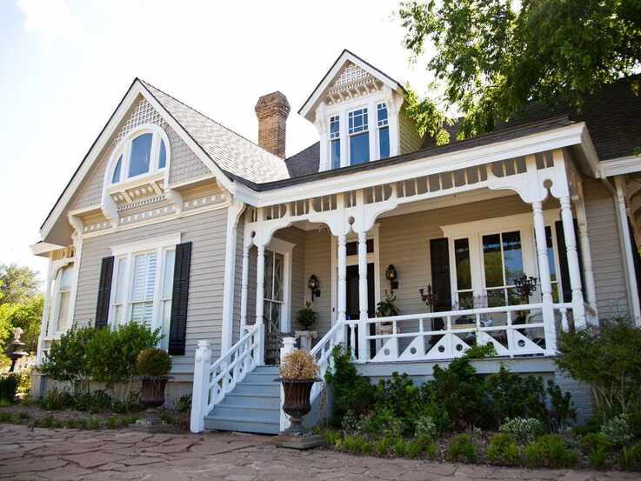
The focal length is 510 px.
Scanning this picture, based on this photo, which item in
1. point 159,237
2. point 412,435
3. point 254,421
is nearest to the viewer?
point 412,435

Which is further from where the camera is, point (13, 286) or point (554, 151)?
point (13, 286)

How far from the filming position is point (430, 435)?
252 inches

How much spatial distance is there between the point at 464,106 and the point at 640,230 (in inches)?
203

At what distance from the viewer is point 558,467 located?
509cm

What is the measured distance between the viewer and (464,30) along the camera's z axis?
1133 cm

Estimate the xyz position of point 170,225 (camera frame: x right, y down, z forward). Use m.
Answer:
(-3.45, -0.34, 11.86)

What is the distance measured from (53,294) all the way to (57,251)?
4.23ft

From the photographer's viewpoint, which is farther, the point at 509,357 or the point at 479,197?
the point at 479,197

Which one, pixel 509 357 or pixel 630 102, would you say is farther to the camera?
pixel 630 102

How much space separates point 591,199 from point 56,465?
8.89 metres

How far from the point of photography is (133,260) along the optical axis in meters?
12.4

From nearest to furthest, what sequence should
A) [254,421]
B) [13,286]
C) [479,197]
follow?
[254,421], [479,197], [13,286]

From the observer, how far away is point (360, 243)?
900 cm

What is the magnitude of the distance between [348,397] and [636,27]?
9.24m

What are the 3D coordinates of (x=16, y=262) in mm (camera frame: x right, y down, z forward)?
(-34758, 2488, 59353)

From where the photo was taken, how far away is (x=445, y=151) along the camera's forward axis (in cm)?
828

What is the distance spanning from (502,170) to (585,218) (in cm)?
180

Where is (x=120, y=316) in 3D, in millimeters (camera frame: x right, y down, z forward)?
(-4755, 1800, 12263)

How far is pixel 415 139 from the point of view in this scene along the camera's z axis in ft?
40.2

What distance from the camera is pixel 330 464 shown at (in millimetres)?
5648

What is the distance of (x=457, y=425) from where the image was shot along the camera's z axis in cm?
682

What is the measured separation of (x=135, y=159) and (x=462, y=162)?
27.6ft
